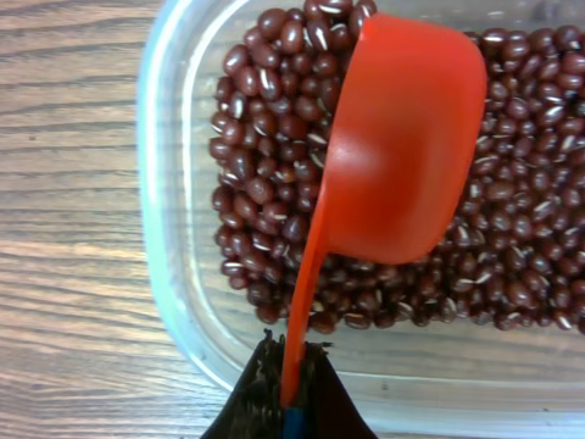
Operator: Which has more distance from the camera: pixel [577, 88] or pixel [23, 411]?
A: pixel [23, 411] B: pixel [577, 88]
Robot: A
Operator: Pick the farther one: pixel [458, 240] or pixel [99, 337].
A: pixel [99, 337] B: pixel [458, 240]
Robot: A
Operator: What depth does the camera see pixel [334, 307] at?
A: 6.6 cm B: 12.9 cm
Robot: B
Operator: In three-dimensional space, how far apart are pixel [99, 337] and pixel [458, 240]?
A: 10.8 cm B: 16.2 cm
Robot: B
Operator: How much distance separates the camera from pixel [121, 284]?
A: 17.7 cm B: 28.4 cm C: 45.5 cm D: 72.8 cm
Robot: A
Operator: Estimate how far pixel [85, 240] lies from pixel [577, 88] in the physical scene.
A: 41.1 cm B: 19.2 cm
Robot: B
Operator: What's the camera's distance to pixel [85, 240]?
A: 84.5 cm B: 49.9 cm C: 17.4 cm D: 29.5 cm
Robot: C
Operator: What's the spatial distance between pixel [334, 307] and pixel [23, 411]?
A: 17.5 cm B: 33.6 cm
Robot: A
